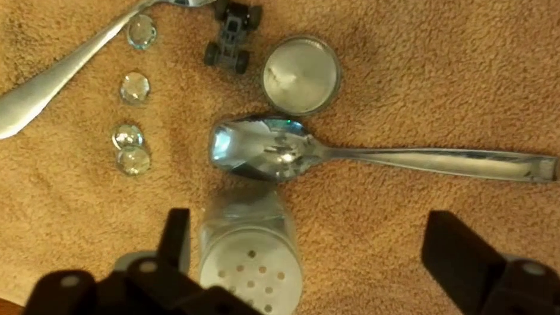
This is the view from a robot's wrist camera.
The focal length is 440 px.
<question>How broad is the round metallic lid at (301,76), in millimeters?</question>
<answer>Roughly 43 millimeters.</answer>
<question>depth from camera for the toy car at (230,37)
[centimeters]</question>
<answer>The toy car at (230,37) sits about 23.8 centimeters away.</answer>
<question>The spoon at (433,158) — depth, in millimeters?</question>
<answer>Roughly 254 millimeters from the viewpoint.</answer>
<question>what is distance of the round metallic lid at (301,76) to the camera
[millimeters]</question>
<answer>Roughly 251 millimeters.</answer>
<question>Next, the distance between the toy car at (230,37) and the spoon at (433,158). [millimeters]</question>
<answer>It's about 137 millimeters.</answer>
